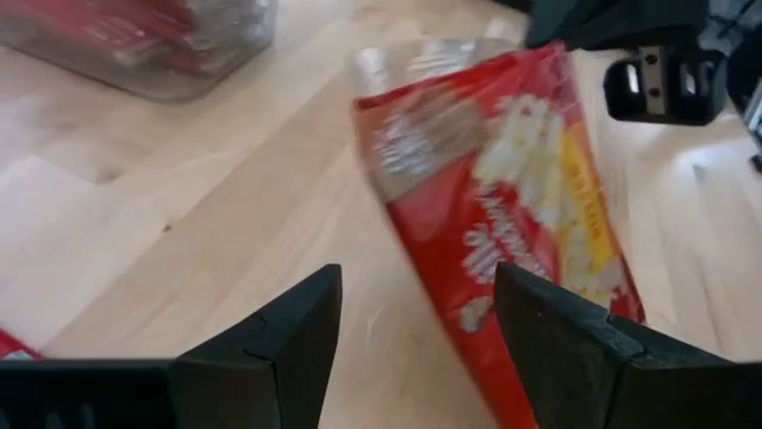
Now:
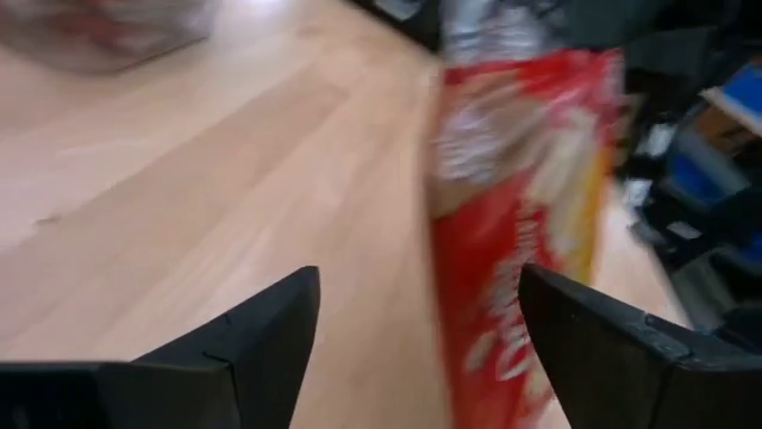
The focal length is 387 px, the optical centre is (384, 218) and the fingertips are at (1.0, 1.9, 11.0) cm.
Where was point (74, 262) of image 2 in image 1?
[185, 261]
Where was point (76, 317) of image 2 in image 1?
[189, 306]
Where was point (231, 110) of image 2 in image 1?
[295, 109]
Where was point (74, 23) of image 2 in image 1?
[165, 62]
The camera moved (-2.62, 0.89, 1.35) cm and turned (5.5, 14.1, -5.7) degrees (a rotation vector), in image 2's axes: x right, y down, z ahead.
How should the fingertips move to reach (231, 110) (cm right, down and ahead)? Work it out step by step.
Same point in image 1: (295, 109)
Lens distortion: small
Without the rotation = (295, 109) rotated by (-5.5, -14.1, 5.7) degrees = (201, 127)
Parallax in x = 201 - 231 = -30 px
Pixels from centre = 201 - 384 = -183 px
Depth = (focal length * move right - pixels from centre * move ahead) / parallax = (387 * (-2.62) - (-183) * 1.35) / (-30) = (-1013.94 - (-247.05)) / (-30) = -766.89 / (-30) = 25.6 cm
Right of the camera = (x - centre x) * depth / focal length = (231 - 384) * 25.6 / 387 = -10.1 cm
Down from the camera = (y - centre y) * depth / focal length = (110 - 218) * 25.6 / 387 = -7.1 cm
Offset = (right, down, depth) - fingertips = (-10.1, -7.1, 25.6) - (1.0, 1.9, 11.0) = (-11.1, -9.0, 14.6) cm
If I closed now, would that point be between the fingertips? no
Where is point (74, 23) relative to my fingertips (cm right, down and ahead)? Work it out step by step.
Same point in image 1: (165, 62)
Lens distortion: small
Without the rotation = (165, 62) rotated by (-5.5, -14.1, 5.7) degrees = (48, 50)
Parallax in y = 50 - 23 = 27 px
Pixels from centre = 50 - 218 = -168 px
Depth = (focal length * move down - pixels from centre * move ahead) / parallax = (387 * 0.89 - (-168) * 1.35) / 27 = (344.43 - (-226.8)) / 27 = 571.23 / 27 = 21.2 cm
Right of the camera ~ -17.2 cm
Down from the camera ~ -10.9 cm
Offset = (right, down, depth) - fingertips = (-17.2, -10.9, 21.2) - (1.0, 1.9, 11.0) = (-18.2, -12.8, 10.2) cm
If I closed now, would that point be between the fingertips? no
